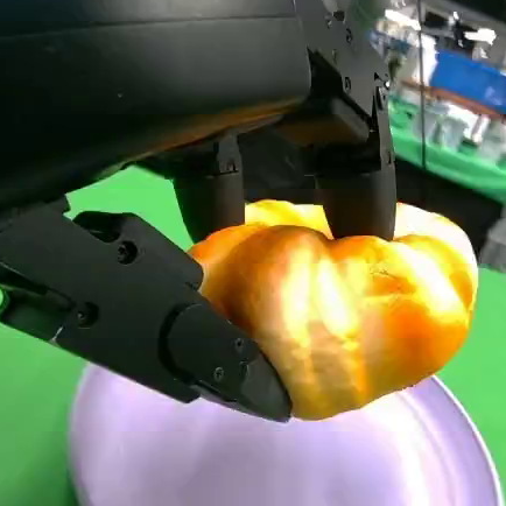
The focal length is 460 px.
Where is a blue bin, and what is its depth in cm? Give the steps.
Location: (489, 81)
Opposite edges: (481, 104), (495, 67)
Apparent size = sqrt((495 - 481)**2 + (104 - 67)**2) = 40 px
True size ~ 7.7 cm
Distance from the camera = focal length * true size / apparent size = 460 * 7.7 / 40 = 88.5 cm
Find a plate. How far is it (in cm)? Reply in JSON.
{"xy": [290, 458], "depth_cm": 21.5}
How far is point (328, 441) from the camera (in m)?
0.23
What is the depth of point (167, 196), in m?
0.47
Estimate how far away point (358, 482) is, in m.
0.22
